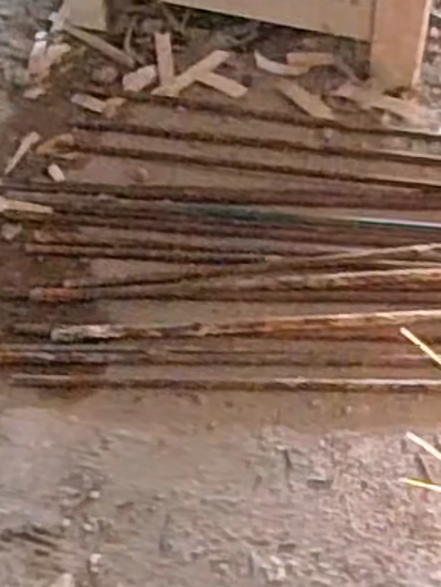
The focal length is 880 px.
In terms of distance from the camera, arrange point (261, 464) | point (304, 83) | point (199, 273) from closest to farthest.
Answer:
point (261, 464)
point (199, 273)
point (304, 83)

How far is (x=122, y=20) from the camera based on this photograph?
3.749 feet

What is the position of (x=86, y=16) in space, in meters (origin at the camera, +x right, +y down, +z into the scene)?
(-0.174, -0.359, 1.135)

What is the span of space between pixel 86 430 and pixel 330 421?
21.9 cm

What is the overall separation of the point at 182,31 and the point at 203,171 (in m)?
0.250

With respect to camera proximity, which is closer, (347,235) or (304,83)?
(347,235)

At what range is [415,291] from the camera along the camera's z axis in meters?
0.841

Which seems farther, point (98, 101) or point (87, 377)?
point (98, 101)

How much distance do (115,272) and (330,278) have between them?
8.62 inches

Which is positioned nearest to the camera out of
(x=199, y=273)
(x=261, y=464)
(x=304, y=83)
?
(x=261, y=464)

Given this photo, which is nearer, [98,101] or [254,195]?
[254,195]

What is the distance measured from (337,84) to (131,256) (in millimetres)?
341

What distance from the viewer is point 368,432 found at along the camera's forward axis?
30.02 inches

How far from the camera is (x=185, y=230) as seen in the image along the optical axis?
36.40 inches

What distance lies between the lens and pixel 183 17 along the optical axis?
1141mm

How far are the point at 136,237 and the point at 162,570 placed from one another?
1.178 ft

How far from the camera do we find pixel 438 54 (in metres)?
1.059

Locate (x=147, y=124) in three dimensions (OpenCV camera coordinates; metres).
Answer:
(-0.086, -0.199, 1.034)

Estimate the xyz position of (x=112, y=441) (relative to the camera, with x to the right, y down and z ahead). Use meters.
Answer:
(-0.097, 0.132, 0.784)

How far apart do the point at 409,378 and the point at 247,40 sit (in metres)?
0.515

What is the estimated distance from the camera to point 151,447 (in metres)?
0.780

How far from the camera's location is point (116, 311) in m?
0.865

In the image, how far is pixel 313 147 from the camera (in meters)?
0.992
